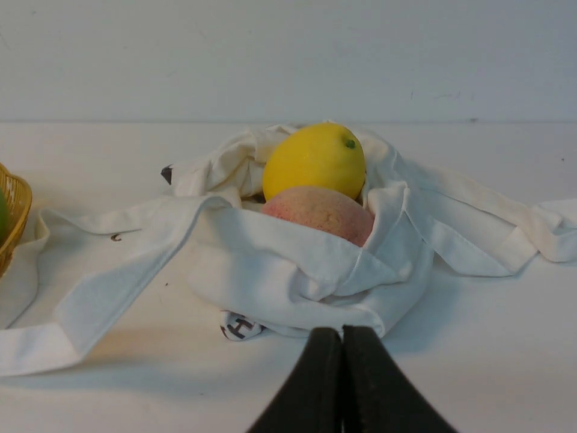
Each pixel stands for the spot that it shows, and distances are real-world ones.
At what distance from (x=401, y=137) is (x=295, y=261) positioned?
1.029 feet

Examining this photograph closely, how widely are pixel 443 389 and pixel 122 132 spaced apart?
16.87 inches

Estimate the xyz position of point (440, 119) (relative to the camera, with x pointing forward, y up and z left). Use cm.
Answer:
(59.9, 10.7, -16.9)

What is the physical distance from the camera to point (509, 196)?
0.469 m

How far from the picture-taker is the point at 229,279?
1.019 feet

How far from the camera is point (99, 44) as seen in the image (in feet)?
1.851

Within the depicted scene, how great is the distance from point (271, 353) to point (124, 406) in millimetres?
84

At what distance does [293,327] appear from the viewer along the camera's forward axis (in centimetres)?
31.9

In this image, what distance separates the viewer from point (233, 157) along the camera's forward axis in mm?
405

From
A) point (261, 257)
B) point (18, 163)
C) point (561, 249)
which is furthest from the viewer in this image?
point (18, 163)

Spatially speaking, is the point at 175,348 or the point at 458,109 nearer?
the point at 175,348

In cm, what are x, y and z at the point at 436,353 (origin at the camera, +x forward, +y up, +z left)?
(32.2, -8.3, -8.9)

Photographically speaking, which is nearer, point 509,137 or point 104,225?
point 104,225

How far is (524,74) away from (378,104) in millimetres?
156

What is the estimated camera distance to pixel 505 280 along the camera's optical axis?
0.374 m

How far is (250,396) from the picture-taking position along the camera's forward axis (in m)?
0.299

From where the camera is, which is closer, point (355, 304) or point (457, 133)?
point (355, 304)

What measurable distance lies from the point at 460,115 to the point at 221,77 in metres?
0.262

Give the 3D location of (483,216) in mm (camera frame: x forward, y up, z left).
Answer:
(434, 0, -158)

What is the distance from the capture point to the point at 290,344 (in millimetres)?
328

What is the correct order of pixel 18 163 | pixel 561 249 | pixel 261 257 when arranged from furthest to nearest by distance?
pixel 18 163, pixel 561 249, pixel 261 257

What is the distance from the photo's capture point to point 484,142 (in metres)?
0.556

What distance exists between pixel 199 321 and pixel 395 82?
0.352 meters
